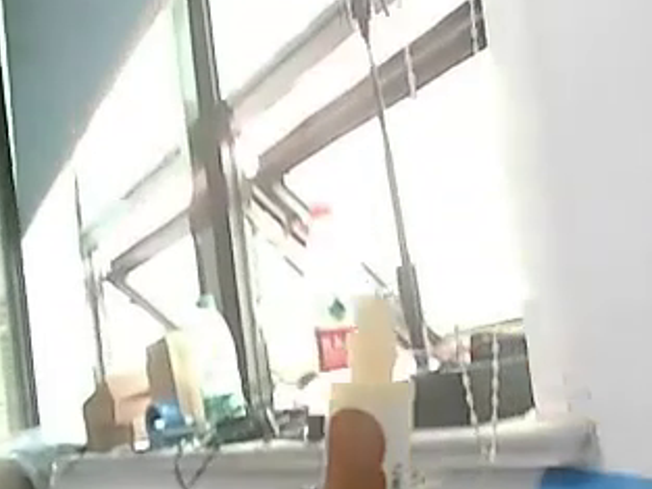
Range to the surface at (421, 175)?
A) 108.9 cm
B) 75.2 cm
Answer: A)
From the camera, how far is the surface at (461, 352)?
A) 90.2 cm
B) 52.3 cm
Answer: A)
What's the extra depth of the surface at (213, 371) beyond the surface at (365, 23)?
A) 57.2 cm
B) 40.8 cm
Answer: B)
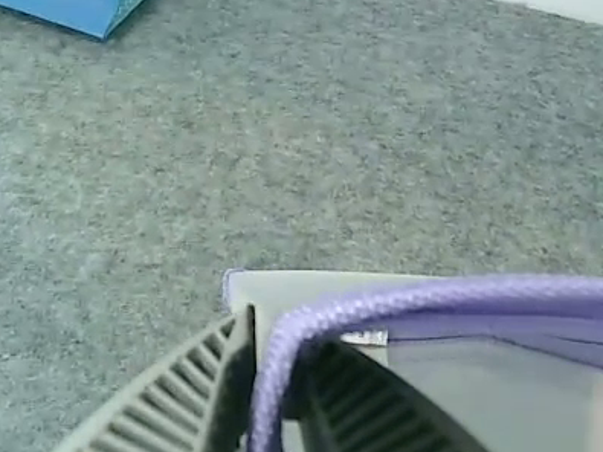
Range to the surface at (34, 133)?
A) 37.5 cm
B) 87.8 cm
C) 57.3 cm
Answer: A)
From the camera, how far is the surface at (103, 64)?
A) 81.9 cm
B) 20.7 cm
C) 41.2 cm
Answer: C)
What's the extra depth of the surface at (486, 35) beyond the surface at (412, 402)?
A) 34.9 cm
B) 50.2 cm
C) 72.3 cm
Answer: A)
